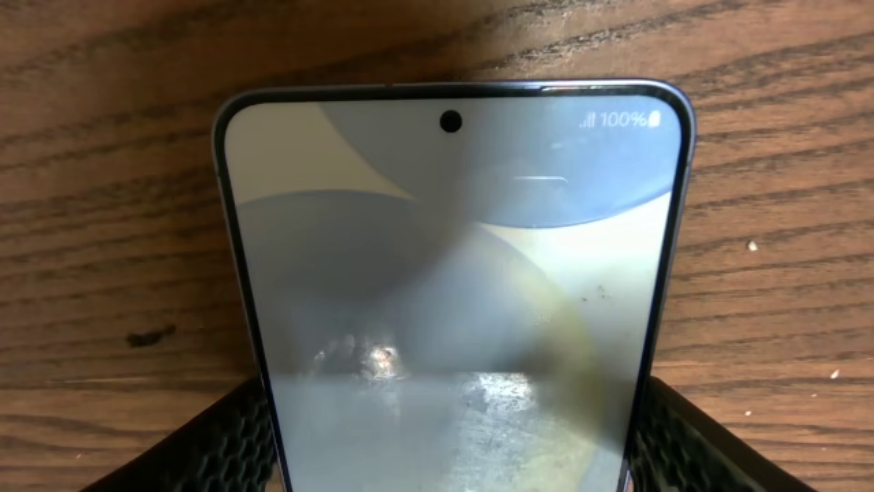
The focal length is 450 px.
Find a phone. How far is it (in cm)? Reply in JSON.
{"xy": [454, 211], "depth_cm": 7.2}
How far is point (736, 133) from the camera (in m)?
0.076
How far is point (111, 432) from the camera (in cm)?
10.0
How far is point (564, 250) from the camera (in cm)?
7.4
